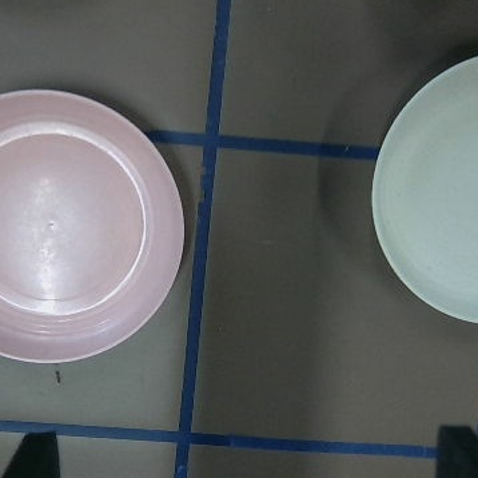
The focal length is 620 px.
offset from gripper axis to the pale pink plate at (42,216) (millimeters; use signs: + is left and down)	(132, -25)
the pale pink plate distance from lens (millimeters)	471
